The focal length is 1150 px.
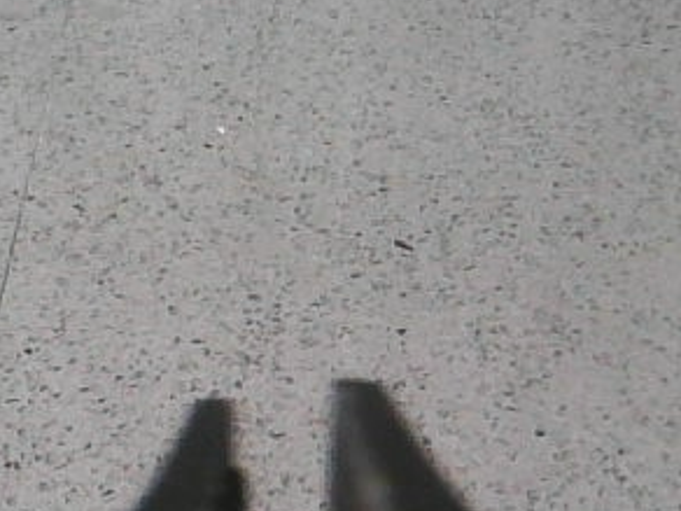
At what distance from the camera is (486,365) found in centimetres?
33.1

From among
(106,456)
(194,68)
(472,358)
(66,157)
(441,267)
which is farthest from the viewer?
(194,68)

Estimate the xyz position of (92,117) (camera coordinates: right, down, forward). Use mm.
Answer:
(-88, -48, 399)

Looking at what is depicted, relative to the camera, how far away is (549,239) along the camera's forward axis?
0.364 m

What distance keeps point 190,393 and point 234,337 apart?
23 millimetres

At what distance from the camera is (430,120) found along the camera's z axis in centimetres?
40.0

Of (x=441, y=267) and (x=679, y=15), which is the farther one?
(x=679, y=15)

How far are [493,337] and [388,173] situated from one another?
0.073 metres

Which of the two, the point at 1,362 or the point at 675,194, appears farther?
the point at 675,194

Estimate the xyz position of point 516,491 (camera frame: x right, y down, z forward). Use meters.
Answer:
(0.044, 0.059, 0.303)

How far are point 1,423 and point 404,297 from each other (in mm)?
121

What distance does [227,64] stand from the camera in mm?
419

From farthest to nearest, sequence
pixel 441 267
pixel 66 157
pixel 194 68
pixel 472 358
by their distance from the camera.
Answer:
pixel 194 68 → pixel 66 157 → pixel 441 267 → pixel 472 358

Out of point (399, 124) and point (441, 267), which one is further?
point (399, 124)

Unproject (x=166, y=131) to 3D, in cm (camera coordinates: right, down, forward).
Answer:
(-6.0, -4.3, 39.4)

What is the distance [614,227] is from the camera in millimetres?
367

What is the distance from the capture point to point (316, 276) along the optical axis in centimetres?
35.2

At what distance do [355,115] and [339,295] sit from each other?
0.268 ft

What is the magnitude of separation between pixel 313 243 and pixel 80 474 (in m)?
0.102

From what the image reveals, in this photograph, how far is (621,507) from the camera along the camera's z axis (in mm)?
303

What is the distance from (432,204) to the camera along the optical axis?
373mm

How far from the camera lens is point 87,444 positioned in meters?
0.311

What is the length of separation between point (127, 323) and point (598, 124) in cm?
17.6
